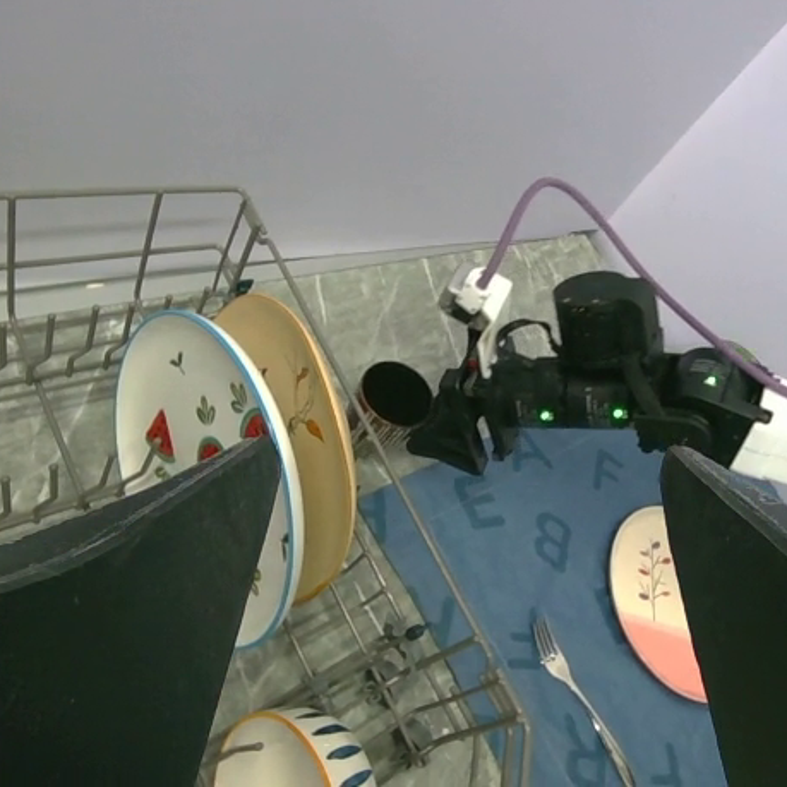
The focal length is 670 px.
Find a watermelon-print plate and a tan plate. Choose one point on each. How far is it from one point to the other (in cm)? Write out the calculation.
Watermelon-print plate: at (645, 594), depth ≈ 70.1 cm
Tan plate: at (261, 323), depth ≈ 41.2 cm
Offset across the image ≈ 39.8 cm
Depth offset = 70.1 - 41.2 = 28.9 cm
Distance = √(offset across the image² + depth offset²) = √(39.8² + 28.9²) = 49.2 cm
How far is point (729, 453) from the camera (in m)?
0.48
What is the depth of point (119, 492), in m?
0.50
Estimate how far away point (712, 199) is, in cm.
93.0
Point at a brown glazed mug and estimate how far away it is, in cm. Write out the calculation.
Location: (395, 396)
Edge pixels: (385, 361), (394, 445)
Span in the image = √((394 - 385)² + (445 - 361)²) = 84 px
Actual span ≈ 7.5 cm
Distance from the camera = focal length · actual span / span in the image = 670 · 7.5 / 84 = 59.8 cm
